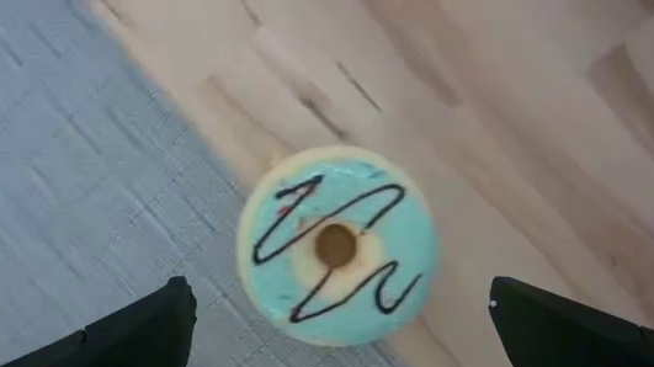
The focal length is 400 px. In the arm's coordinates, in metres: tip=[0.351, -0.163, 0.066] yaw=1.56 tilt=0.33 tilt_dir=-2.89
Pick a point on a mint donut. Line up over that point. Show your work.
Mint donut: at (336, 248)
Spot straight below the gripper: (344, 264)
Offset right in the picture ≈ -0.003 m
Offset up in the picture ≈ 0.006 m
Picture right, in the arm's axes = (cos(yaw), sin(yaw)) = (cos(1.56), sin(1.56)) = (0.011, 1.000)
Picture up, in the arm's axes = (-sin(yaw), cos(yaw)) = (-1.000, 0.011)
Move = offset right · picture right + offset up · picture up = -0.003 · (0.011, 1.000) + 0.006 · (-1.000, 0.011) = (-0.006, -0.003) m
Target = tip + move = (0.351, -0.163) + (-0.006, -0.003) = (0.345, -0.166) m
Distance to move = √((-0.006)² + (-0.003)²) = 0.007 m
Lined up already (within 0.02 m)? 0.007 < 0.02, so yes
